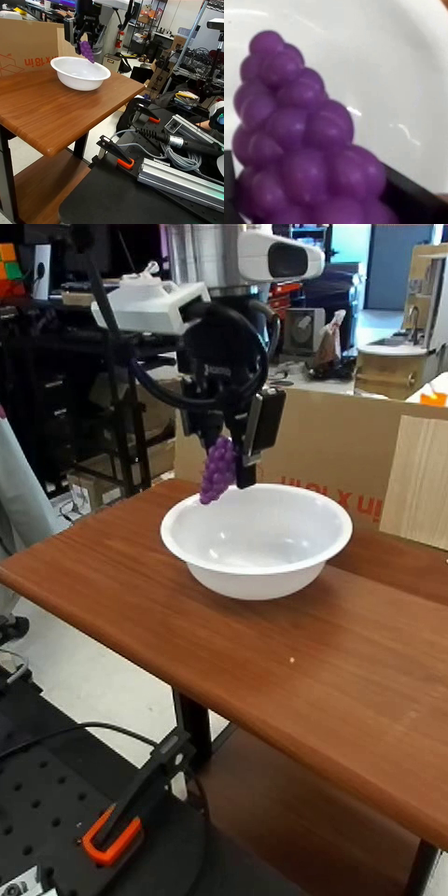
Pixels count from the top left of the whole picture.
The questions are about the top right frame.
**What depth would a depth sensor at the camera report for the purple grapes located at (305, 165)?**
It's 5.7 inches away.

**What depth would a depth sensor at the camera report for the point at (282, 206)?**
It's 5.5 inches away.

**What depth would a depth sensor at the camera report for the point at (369, 4)?**
It's 8.7 inches away.

